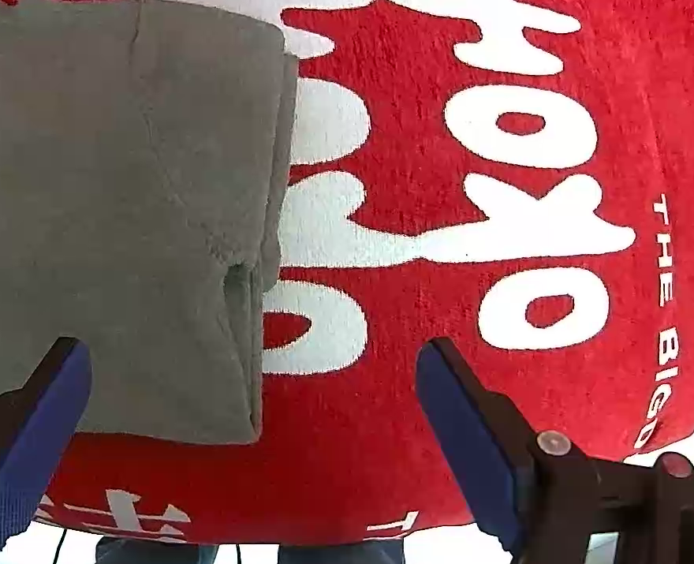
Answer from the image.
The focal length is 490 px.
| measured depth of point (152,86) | 10.2 in |
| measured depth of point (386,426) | 13.1 in |
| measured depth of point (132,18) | 10.5 in |
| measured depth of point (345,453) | 13.1 in |
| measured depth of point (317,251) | 12.5 in |
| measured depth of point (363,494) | 13.6 in |
